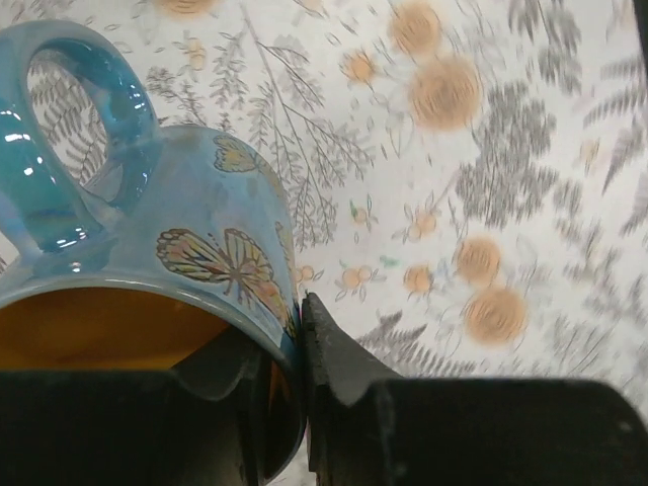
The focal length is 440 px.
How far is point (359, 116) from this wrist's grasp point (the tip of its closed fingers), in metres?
0.161

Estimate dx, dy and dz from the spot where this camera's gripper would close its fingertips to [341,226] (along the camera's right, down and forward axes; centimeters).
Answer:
(2.4, -3.1, 13.8)

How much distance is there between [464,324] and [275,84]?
199 mm

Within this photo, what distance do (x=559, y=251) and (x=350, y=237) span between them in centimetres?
13.2

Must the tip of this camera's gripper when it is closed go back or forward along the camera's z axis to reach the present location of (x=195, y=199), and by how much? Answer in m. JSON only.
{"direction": "back", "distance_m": 0.032}

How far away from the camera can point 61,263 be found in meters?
0.086

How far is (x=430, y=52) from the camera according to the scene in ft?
0.861

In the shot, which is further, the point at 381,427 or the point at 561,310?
the point at 561,310

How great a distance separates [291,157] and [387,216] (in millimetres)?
72

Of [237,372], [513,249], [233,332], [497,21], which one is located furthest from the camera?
[513,249]

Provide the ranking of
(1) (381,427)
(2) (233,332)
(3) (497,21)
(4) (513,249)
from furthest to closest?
(4) (513,249)
(3) (497,21)
(2) (233,332)
(1) (381,427)

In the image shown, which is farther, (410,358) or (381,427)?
(410,358)

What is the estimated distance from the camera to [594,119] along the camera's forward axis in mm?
268

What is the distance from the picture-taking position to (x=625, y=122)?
268mm

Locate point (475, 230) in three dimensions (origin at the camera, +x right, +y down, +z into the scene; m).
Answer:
(0.096, -0.008, 0.284)

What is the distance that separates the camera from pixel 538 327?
0.297 metres

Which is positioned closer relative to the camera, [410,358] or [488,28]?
[488,28]

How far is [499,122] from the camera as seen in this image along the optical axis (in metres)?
0.270

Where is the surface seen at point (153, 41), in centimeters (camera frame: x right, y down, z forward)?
(-10.7, -12.7, 26.5)

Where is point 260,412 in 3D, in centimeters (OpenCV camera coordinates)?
(-1.4, 3.6, 9.2)

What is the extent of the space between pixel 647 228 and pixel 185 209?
11.39 inches

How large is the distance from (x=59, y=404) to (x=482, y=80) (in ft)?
0.924

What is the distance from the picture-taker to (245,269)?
0.107 metres

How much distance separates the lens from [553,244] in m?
0.285

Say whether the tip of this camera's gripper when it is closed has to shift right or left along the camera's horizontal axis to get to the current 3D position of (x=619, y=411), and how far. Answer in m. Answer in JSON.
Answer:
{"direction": "right", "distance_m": 0.035}

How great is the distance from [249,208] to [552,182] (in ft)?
0.726

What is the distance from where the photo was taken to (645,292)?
0.949 feet
